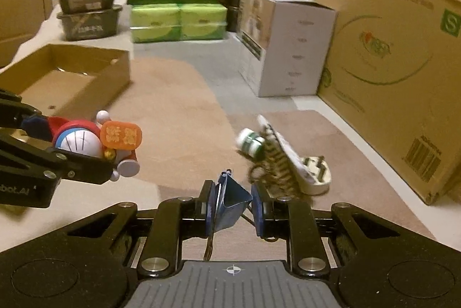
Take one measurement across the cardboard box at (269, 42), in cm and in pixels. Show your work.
Real span ≈ 17.2 cm
Opposite edges: (240, 36), (325, 55)
Span in pixels = √((325 − 240)² + (55 − 36)²) = 87 px
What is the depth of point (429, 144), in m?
0.296
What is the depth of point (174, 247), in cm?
6.4
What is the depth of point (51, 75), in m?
0.472
